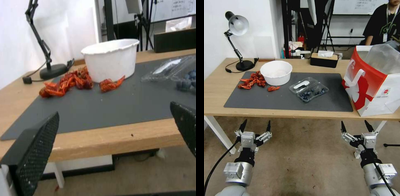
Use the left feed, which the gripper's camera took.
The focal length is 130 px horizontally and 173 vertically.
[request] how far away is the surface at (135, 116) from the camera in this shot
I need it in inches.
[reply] roughly 11.8 in
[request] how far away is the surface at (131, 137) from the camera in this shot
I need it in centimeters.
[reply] roughly 25.0 cm
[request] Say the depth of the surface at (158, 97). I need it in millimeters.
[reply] roughly 349 mm
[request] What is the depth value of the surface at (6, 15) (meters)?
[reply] roughly 0.807 m
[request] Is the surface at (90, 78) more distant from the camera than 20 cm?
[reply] yep
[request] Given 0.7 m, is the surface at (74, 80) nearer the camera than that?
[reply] yep
